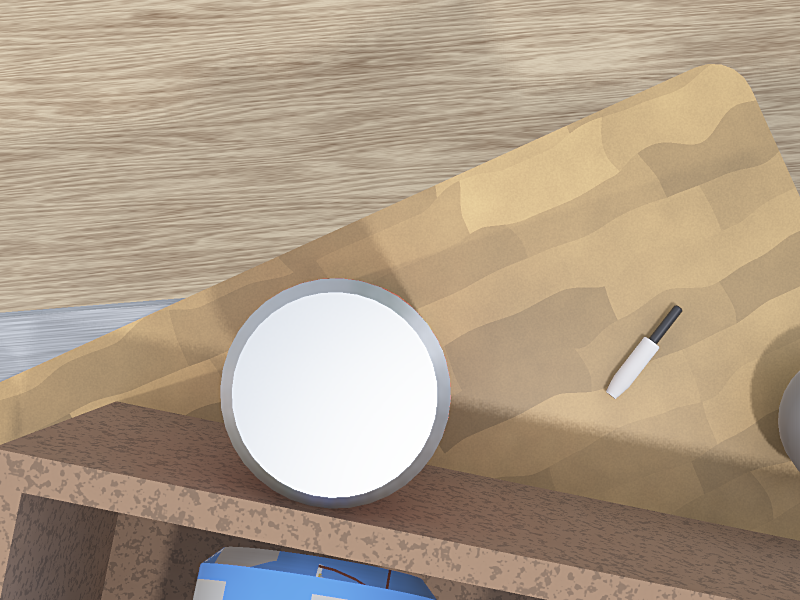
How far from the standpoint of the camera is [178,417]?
0.386m

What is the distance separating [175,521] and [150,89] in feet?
2.864

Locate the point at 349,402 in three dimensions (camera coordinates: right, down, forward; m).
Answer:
(-0.014, 0.029, 0.272)

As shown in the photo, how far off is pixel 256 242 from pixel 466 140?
25.9cm

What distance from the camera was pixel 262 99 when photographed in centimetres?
106.8

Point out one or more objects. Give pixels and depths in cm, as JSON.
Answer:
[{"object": "plug", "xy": [641, 356], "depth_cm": 38.7}]

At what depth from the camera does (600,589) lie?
0.900 ft

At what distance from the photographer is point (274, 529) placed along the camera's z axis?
0.900 feet

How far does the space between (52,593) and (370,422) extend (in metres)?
0.136

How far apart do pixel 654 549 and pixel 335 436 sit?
4.78 inches

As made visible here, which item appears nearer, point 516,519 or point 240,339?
point 240,339

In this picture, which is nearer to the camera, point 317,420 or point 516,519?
point 317,420

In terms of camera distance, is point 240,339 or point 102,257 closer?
point 240,339

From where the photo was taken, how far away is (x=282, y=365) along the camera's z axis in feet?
0.892

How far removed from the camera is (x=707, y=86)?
0.393 metres

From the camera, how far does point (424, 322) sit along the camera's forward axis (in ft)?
0.904

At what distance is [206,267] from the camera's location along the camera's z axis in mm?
1069

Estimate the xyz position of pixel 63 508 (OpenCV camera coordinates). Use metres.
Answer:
(-0.110, 0.068, 0.316)
